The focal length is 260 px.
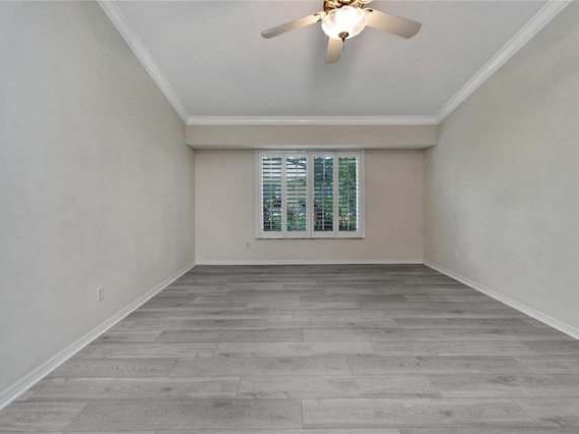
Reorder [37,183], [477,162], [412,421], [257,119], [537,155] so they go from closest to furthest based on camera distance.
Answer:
[412,421]
[37,183]
[537,155]
[477,162]
[257,119]

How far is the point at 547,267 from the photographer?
228 cm

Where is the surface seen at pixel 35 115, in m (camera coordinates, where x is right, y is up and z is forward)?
(-1.55, 0.62, 1.57)

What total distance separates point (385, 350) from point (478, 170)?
269 centimetres

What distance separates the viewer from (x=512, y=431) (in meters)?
1.18

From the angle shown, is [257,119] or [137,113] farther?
[257,119]

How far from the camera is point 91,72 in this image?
6.74 ft

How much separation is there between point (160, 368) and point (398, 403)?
144 cm

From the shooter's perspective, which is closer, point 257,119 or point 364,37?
point 364,37

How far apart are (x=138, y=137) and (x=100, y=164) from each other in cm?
74

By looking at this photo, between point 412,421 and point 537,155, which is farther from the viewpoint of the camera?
point 537,155

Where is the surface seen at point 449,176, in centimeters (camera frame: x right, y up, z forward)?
(246, 62, 391)

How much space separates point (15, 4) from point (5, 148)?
0.84 meters

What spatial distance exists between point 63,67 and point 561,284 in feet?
13.8

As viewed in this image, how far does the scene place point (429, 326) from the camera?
2205 millimetres

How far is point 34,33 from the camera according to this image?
1.57 metres

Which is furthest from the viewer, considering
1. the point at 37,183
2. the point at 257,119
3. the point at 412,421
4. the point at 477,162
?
the point at 257,119

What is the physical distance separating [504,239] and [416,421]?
2.47 meters

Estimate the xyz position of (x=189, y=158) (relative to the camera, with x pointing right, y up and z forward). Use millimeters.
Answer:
(-1729, 1010, 4417)

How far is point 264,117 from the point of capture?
4160 millimetres

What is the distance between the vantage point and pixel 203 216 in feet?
15.7

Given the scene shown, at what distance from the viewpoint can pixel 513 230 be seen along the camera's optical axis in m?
2.68

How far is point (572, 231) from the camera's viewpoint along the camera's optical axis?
2.07m
